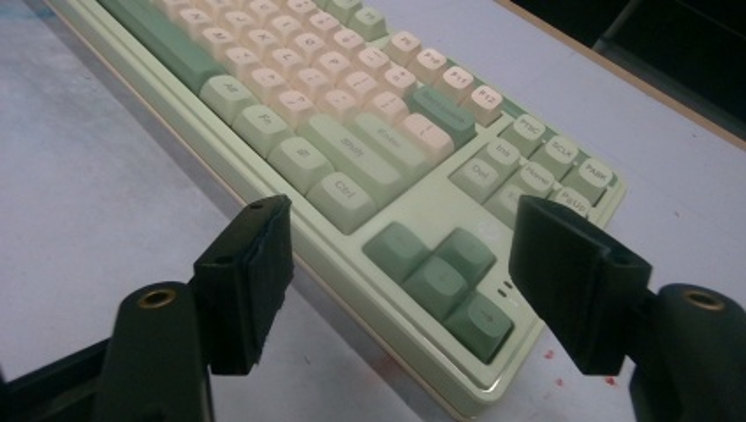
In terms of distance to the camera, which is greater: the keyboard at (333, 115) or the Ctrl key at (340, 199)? The keyboard
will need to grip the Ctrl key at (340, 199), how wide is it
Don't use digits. Two centimetres
